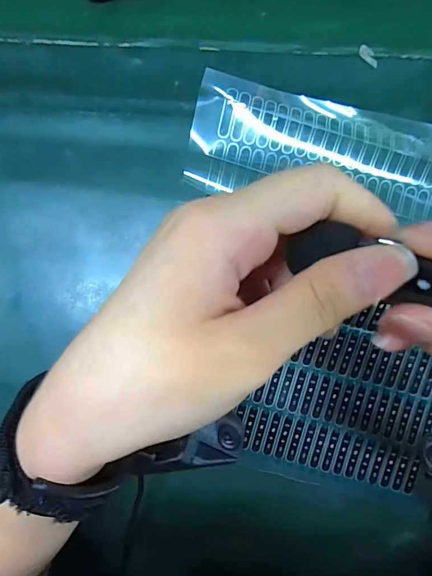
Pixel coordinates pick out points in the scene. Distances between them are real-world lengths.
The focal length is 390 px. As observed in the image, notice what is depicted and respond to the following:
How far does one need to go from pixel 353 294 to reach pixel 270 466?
0.222 meters

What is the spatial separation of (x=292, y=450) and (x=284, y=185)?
0.773 ft

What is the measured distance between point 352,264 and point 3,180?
273 millimetres

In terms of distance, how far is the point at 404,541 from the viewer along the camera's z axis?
0.936ft

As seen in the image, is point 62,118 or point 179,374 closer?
point 179,374

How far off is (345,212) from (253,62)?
8.61 inches

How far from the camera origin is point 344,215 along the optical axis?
117 mm

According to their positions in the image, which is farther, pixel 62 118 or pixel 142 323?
pixel 62 118

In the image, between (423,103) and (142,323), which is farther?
(423,103)

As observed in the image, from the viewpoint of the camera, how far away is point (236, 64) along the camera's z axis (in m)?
0.284

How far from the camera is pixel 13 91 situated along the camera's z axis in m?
0.285

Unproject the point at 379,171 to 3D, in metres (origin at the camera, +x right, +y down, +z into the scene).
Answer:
(0.111, -0.078, 0.279)

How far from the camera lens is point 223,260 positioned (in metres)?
0.100

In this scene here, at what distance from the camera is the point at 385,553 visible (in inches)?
11.27

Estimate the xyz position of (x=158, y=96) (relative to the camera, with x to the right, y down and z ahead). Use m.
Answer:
(-0.040, -0.133, 0.284)

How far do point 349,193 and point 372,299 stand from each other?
1.22 inches

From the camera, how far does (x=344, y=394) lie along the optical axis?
0.287 m

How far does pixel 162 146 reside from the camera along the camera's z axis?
11.17 inches

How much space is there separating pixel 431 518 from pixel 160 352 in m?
0.296

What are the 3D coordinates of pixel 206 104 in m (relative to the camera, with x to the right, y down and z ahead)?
(-0.006, -0.121, 0.269)

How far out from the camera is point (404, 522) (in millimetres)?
286
